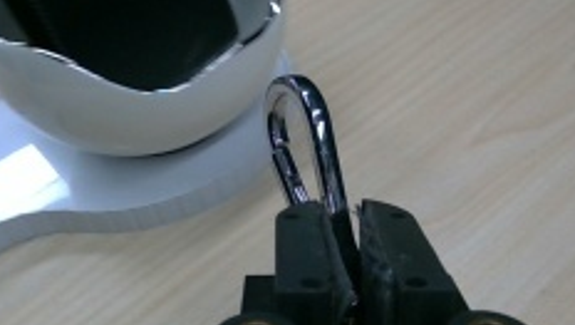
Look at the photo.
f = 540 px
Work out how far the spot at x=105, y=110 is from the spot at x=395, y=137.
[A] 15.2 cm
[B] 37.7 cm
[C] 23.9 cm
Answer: [A] 15.2 cm
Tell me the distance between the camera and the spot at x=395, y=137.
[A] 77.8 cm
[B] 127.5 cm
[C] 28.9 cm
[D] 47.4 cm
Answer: [C] 28.9 cm
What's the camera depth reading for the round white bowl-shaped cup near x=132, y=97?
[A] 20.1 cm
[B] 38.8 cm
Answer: [A] 20.1 cm
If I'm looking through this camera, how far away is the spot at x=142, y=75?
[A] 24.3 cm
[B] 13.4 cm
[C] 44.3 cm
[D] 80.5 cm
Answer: [A] 24.3 cm
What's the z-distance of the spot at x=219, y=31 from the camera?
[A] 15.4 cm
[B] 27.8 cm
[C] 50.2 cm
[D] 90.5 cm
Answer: [B] 27.8 cm
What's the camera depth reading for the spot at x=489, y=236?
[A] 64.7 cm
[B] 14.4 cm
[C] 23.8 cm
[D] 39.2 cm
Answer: [C] 23.8 cm
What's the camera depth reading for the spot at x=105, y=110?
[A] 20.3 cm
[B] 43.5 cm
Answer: [A] 20.3 cm
